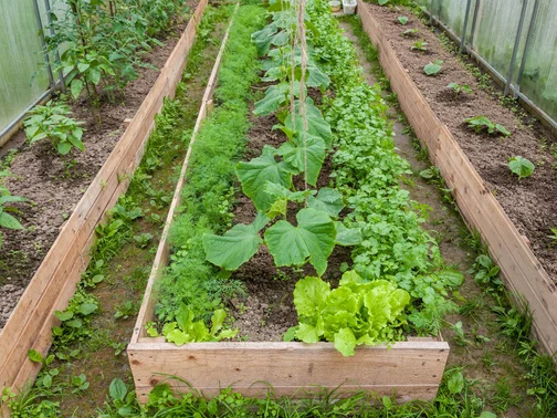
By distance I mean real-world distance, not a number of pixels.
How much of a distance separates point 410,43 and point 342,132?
3716 mm

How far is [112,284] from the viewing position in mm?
3878

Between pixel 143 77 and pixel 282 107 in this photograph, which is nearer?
pixel 282 107

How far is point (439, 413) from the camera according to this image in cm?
291

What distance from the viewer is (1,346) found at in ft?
9.34

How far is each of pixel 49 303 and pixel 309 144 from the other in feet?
6.44

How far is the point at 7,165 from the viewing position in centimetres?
457

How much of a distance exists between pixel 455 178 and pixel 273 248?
230cm

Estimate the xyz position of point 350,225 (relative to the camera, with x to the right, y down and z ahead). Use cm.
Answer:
(46, 10, 346)

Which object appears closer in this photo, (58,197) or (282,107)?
(58,197)

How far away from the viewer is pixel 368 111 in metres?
4.75

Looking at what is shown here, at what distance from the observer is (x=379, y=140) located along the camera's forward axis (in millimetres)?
4227

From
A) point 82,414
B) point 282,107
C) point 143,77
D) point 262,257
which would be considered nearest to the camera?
point 82,414

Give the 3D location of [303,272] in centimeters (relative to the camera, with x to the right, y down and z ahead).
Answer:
(16, 40, 347)

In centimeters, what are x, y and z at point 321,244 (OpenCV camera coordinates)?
(24, 20, 302)

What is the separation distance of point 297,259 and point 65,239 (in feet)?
5.45

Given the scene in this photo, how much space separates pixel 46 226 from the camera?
12.5ft

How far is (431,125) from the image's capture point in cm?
529

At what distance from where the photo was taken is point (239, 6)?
32.8ft

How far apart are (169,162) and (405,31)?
4575 mm

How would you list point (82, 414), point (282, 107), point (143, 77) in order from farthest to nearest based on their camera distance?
point (143, 77) → point (282, 107) → point (82, 414)

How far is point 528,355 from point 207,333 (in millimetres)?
1927

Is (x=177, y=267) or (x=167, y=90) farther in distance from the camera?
(x=167, y=90)
